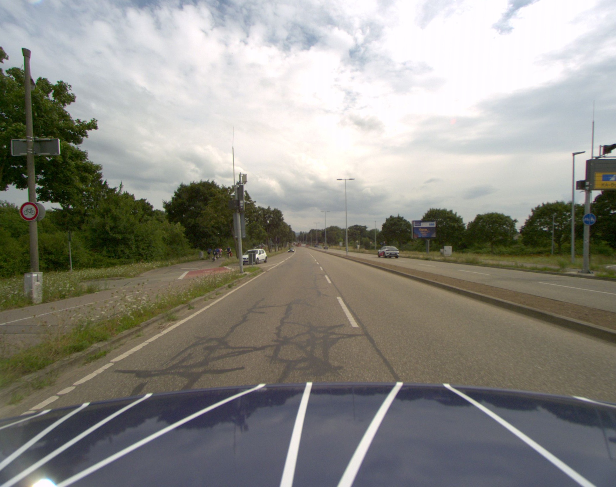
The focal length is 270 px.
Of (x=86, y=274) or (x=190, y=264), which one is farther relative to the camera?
(x=190, y=264)

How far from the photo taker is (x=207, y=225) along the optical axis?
3320 centimetres

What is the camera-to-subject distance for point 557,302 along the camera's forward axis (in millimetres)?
7739

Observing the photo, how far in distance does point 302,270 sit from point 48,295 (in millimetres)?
12426

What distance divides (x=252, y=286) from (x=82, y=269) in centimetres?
1682

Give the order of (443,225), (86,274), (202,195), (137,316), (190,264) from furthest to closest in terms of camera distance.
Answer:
1. (443,225)
2. (202,195)
3. (190,264)
4. (86,274)
5. (137,316)

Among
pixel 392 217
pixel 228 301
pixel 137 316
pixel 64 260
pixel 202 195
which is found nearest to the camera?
pixel 137 316

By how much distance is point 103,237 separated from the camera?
21748mm

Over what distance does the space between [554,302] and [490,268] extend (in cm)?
1364

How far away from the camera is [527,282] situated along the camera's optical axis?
12.6 metres

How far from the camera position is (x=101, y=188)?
50.5 m

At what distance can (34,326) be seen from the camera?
18.4 feet

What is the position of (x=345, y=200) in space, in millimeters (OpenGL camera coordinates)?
(5065, 5663, -35388)

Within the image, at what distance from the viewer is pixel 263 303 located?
7963 mm

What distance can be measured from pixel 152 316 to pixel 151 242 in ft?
74.8

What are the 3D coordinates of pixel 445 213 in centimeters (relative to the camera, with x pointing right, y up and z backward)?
(3484, 749, -6753)

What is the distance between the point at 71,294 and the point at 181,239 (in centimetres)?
2720

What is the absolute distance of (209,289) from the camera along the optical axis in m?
9.57

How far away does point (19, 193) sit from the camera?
1506 centimetres

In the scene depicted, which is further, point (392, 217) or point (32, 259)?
point (392, 217)

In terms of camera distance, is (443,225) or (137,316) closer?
(137,316)

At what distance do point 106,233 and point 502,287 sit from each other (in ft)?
88.6

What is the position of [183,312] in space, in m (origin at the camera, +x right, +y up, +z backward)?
(-3.14, -1.74, -6.72)
